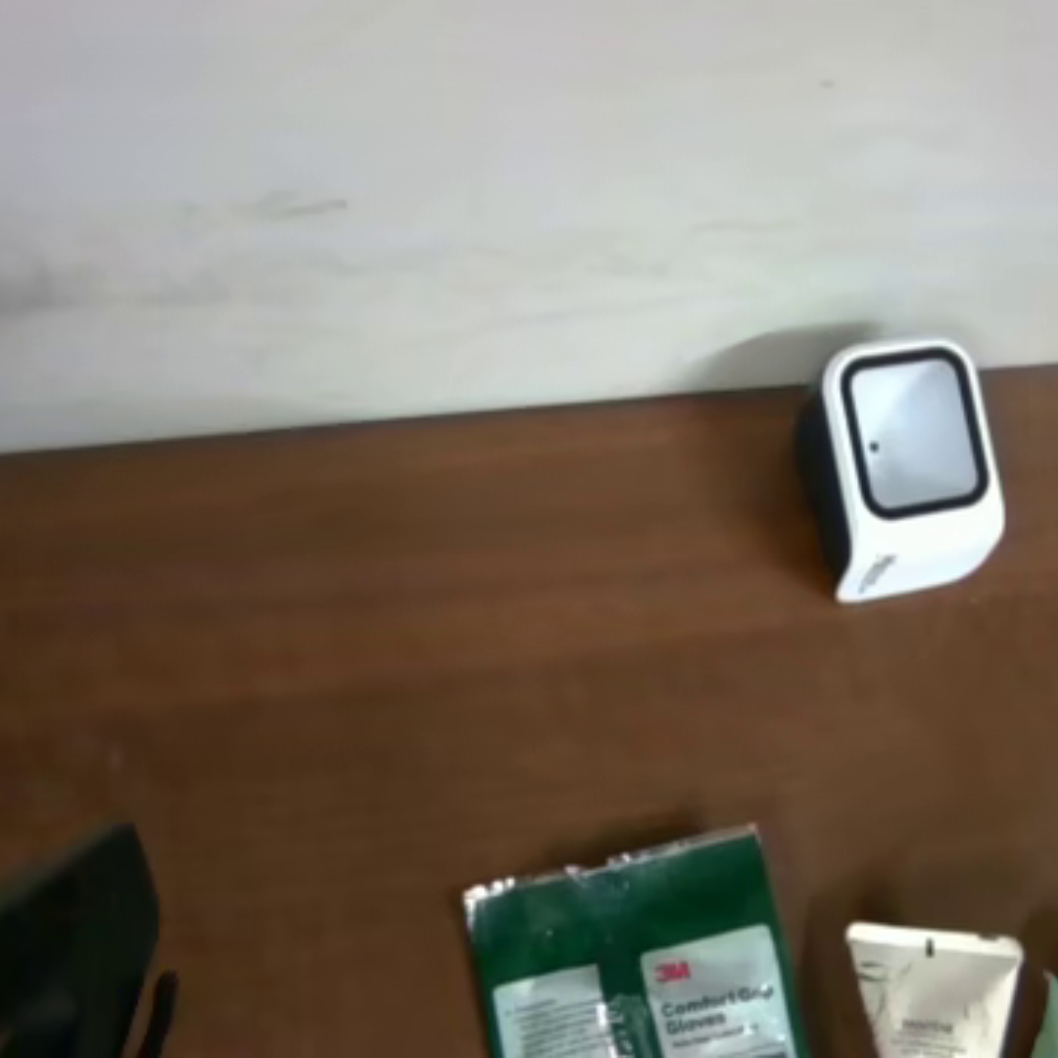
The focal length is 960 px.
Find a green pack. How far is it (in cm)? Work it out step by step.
Pixel: (633, 959)
Edge pixels: (484, 997), (781, 940)
Span in the image = sqrt((781 - 484)^2 + (997 - 940)^2) = 302 px
Real span: about 13.8 cm
Distance = focal length * real span / span in the image = 960 * 13.8 / 302 = 43.9 cm
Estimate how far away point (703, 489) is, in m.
0.56
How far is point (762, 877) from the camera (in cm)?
44.7
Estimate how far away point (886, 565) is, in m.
0.50
